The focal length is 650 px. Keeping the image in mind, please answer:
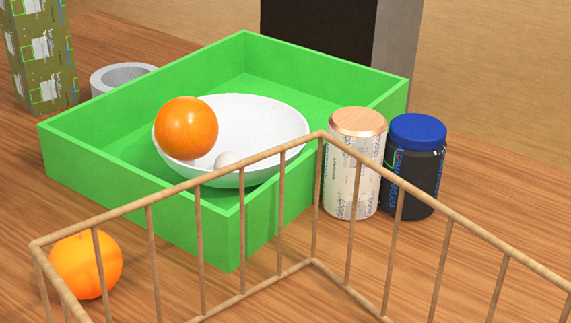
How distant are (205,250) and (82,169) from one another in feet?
0.63

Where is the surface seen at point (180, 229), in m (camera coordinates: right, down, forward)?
(-0.113, 0.074, 0.697)

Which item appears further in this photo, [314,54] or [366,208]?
[314,54]

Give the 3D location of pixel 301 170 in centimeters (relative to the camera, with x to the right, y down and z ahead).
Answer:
(1.8, 1.0, 73.5)

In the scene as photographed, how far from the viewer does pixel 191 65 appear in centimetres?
97.0

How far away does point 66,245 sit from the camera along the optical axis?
24.22 inches

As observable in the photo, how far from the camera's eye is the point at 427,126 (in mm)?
726

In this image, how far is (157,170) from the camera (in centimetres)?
83.4

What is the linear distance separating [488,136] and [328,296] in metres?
2.27

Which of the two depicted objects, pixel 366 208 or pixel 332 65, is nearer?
pixel 366 208

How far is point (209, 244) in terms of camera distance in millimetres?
678

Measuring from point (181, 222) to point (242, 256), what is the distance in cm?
10.5

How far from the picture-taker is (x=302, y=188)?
0.75 m

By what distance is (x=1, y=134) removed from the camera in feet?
2.96

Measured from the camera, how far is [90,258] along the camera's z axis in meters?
0.61

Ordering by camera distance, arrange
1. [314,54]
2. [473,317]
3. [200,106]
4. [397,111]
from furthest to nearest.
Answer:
1. [314,54]
2. [397,111]
3. [200,106]
4. [473,317]

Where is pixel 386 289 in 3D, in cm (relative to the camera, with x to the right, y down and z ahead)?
(9.4, 12.0, 60.5)

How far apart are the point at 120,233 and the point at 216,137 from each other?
155 millimetres

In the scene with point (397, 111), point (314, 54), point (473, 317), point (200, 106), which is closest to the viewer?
point (473, 317)

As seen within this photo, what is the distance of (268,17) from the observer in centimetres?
288.6

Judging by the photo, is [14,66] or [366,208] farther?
[14,66]

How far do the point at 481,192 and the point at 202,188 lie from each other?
0.35 metres

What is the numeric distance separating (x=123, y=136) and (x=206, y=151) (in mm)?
194
